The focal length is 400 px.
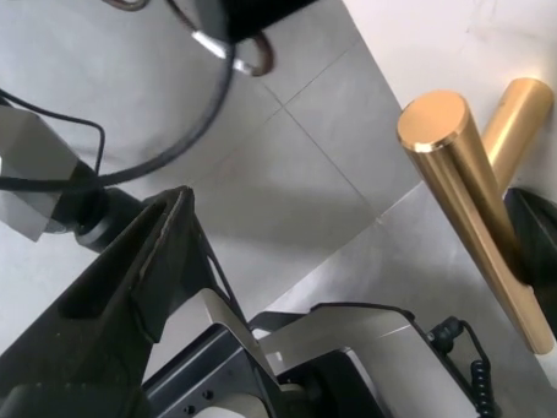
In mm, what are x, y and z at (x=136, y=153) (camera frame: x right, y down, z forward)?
(-241, -95, 717)

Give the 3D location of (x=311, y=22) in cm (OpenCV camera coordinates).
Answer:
(5.2, -28.8, 61.7)

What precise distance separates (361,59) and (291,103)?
14.1cm

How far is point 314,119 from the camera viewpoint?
72.9 centimetres

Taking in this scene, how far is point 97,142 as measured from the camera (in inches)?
27.28

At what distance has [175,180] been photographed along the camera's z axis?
0.764 meters

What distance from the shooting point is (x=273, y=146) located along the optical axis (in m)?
0.750

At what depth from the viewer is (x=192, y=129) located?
0.708 m

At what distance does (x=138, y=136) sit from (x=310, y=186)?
33.7 centimetres

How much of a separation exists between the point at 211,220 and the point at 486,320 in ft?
1.844

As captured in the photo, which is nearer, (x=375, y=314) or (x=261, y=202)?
(x=375, y=314)

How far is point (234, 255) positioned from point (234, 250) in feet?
0.052

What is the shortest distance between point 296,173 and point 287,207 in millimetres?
90

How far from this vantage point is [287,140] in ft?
2.451

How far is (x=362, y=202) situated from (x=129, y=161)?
0.485m

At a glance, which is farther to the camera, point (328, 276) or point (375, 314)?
point (328, 276)

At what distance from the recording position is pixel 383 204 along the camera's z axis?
911 mm

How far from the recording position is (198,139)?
716mm

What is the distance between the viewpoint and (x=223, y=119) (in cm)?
69.8

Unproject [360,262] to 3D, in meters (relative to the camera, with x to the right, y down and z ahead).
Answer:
(0.193, 0.126, 0.919)
